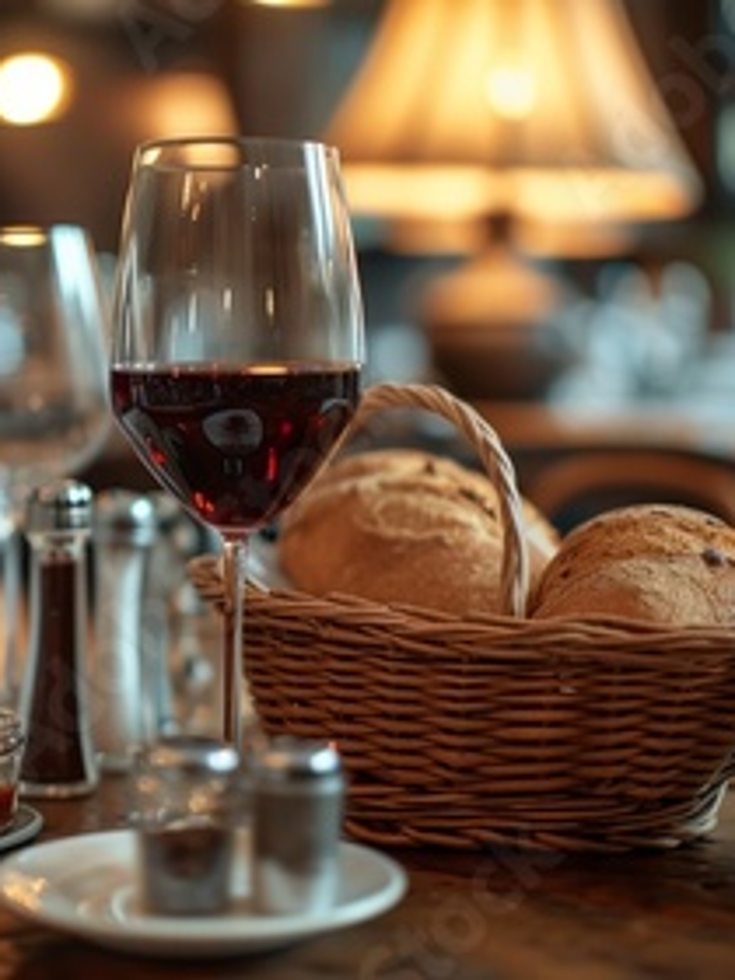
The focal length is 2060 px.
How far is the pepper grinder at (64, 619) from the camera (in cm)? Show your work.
Edge pixels: (59, 482), (57, 797)
True size ≈ 16.1 cm
Size in the image = sqrt((59 - 57)^2 + (797 - 482)^2) = 315 px
Distance = focal length * true size / size in the image = 2060 * 16.1 / 315 = 105.3 cm
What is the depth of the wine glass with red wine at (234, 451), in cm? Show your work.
Edge pixels: (234, 139), (234, 744)
True size ≈ 24.7 cm
Size in the image = 744 - 139 = 605 px
Distance = focal length * true size / size in the image = 2060 * 24.7 / 605 = 84.1 cm
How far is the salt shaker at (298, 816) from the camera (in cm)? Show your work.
Edge pixels: (297, 739), (297, 914)
True size ≈ 6.1 cm
Size in the image = 914 - 739 = 175 px
Distance = focal length * true size / size in the image = 2060 * 6.1 / 175 = 71.8 cm
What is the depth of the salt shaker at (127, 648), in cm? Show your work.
Edge pixels: (123, 491), (123, 771)
True size ≈ 15.8 cm
Size in the image = 771 - 491 = 280 px
Distance = focal length * true size / size in the image = 2060 * 15.8 / 280 = 116.2 cm
